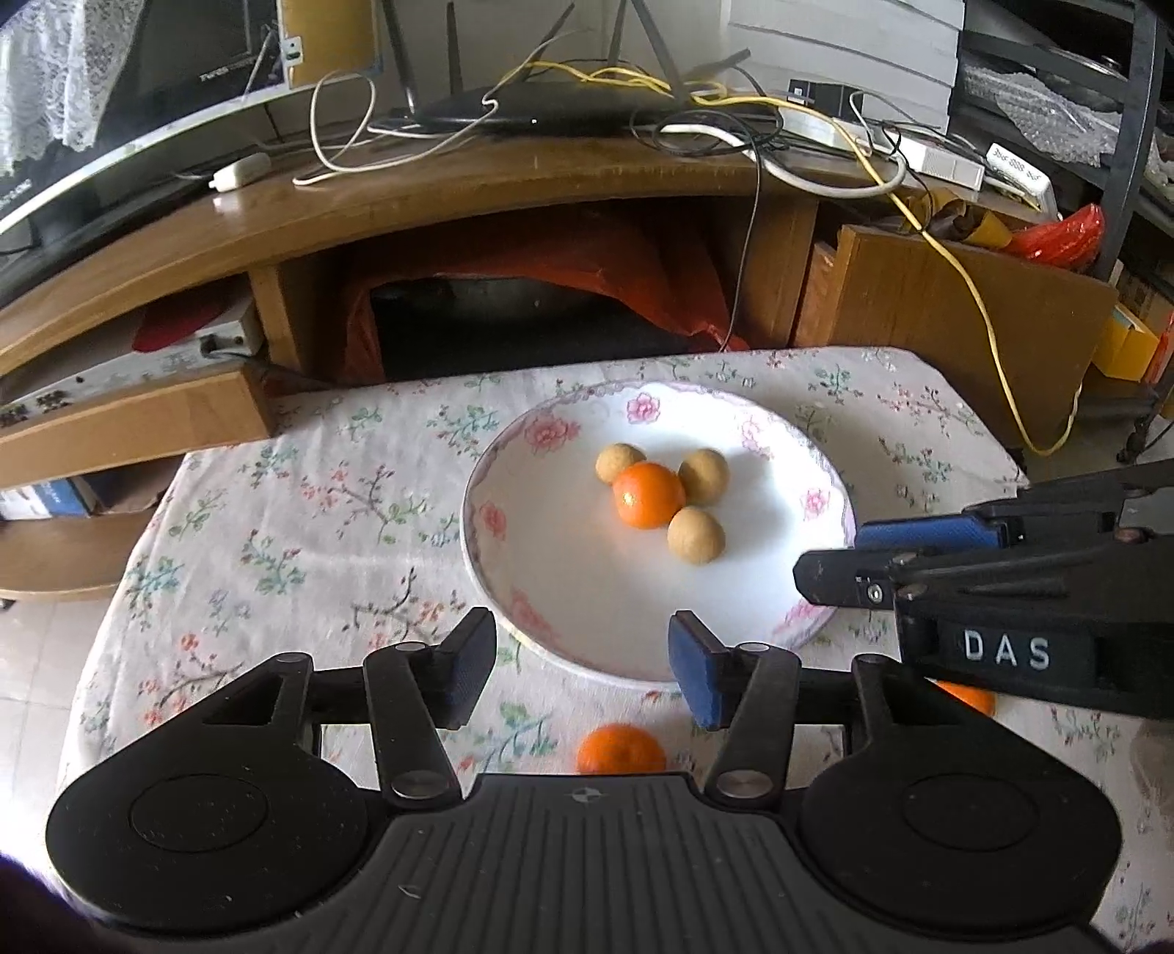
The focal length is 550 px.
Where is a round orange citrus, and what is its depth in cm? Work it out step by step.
Position in the image: (650, 494)
Opposite edges: (616, 506), (682, 484)
Size in pixels = √((682 - 616)² + (506 - 484)²) = 70 px
Physical size ≈ 3.4 cm
Distance from the camera = focal length × physical size / size in pixels = 550 × 3.4 / 70 = 26.7 cm
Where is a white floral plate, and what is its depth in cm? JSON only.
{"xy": [585, 588], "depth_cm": 25.1}
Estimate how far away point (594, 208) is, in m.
0.446
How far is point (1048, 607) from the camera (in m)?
0.076
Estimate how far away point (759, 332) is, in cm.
51.2
